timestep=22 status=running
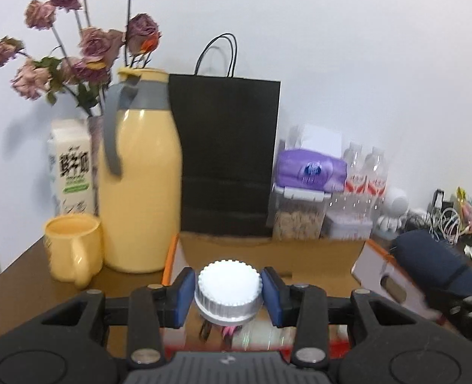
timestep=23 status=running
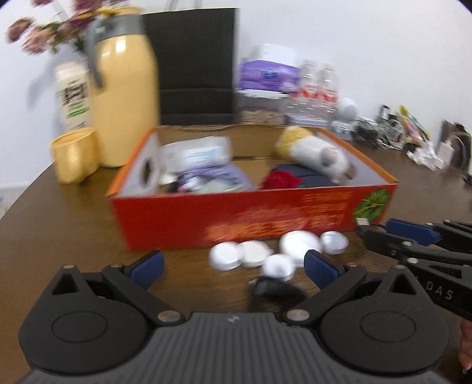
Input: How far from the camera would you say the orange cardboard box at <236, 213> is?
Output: 20.1 cm
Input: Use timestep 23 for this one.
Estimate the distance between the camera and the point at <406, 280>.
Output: 6.9 cm
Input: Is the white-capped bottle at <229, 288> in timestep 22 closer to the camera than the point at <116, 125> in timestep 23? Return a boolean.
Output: true
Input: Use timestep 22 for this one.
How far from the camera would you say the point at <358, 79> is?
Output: 61.7 cm
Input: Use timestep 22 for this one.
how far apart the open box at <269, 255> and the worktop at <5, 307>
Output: 41.0 cm
